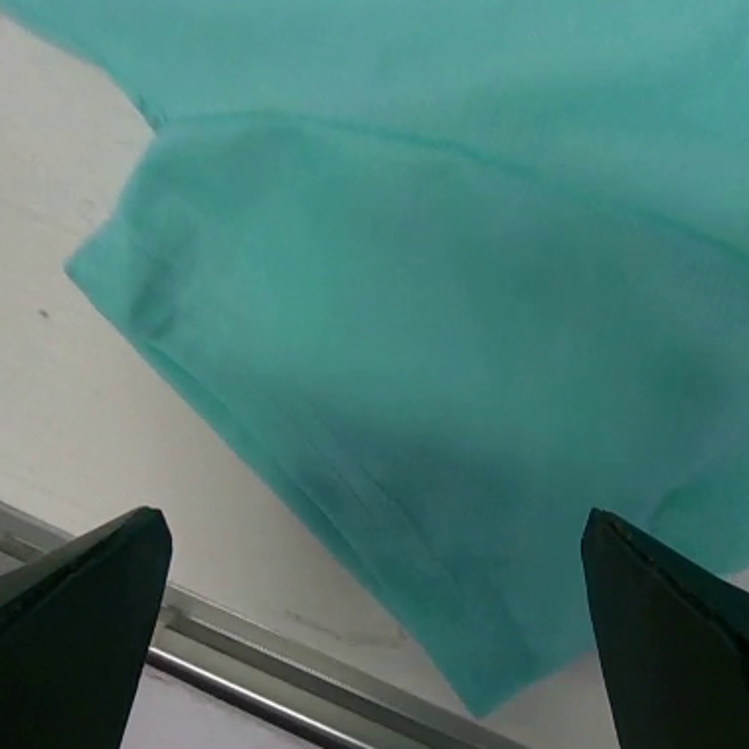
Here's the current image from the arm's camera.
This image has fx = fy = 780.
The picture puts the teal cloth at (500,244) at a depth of 166 millimeters.
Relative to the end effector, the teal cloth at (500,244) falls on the right.
